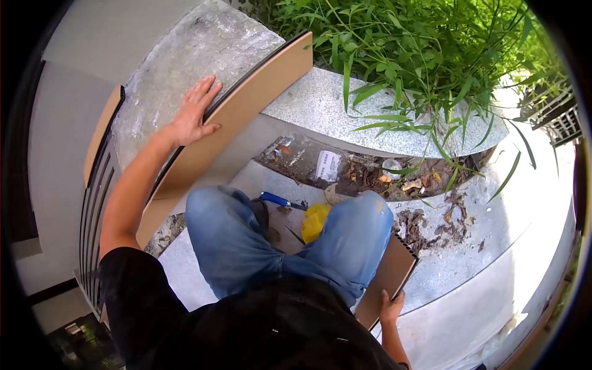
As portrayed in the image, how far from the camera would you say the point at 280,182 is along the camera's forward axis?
2.774 feet

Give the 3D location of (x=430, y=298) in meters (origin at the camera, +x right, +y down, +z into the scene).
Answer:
(0.778, 0.656, 0.776)

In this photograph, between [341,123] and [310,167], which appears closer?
[341,123]

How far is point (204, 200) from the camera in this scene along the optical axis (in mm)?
388

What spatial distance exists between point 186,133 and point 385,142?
499mm

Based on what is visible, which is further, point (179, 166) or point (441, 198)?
point (441, 198)

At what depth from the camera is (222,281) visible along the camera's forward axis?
40.6cm

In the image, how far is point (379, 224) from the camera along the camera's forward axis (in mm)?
501

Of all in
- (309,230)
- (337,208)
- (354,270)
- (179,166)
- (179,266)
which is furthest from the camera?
(179,266)

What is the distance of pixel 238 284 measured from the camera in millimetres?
413

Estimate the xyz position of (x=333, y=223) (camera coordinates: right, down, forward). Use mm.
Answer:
(108, 112, 570)

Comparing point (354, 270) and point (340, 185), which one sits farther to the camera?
point (340, 185)

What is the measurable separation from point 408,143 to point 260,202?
0.64m

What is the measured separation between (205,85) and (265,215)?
0.59m

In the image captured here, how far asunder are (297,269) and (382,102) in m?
0.53

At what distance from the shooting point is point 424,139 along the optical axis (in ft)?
1.52

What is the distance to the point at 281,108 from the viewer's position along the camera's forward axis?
52.0cm

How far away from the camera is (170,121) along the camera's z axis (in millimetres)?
404

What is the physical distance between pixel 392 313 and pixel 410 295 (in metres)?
0.48

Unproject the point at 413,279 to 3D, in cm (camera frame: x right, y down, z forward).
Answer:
(60.6, 48.2, 77.9)

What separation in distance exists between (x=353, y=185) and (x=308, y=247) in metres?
0.39

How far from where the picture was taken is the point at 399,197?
0.81m

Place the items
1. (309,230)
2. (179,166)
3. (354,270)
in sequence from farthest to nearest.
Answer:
(309,230), (354,270), (179,166)
